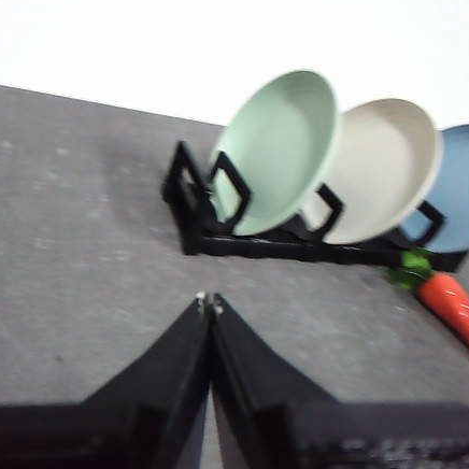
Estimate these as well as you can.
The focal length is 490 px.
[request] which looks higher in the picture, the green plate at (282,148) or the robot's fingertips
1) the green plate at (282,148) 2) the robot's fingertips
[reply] 1)
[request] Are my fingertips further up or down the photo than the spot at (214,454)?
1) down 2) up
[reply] 2)
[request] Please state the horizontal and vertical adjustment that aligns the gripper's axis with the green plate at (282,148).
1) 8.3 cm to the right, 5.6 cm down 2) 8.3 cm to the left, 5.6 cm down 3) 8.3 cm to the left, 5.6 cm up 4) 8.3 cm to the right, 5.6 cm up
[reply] 1)
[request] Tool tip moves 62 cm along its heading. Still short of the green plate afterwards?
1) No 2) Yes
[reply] 1)
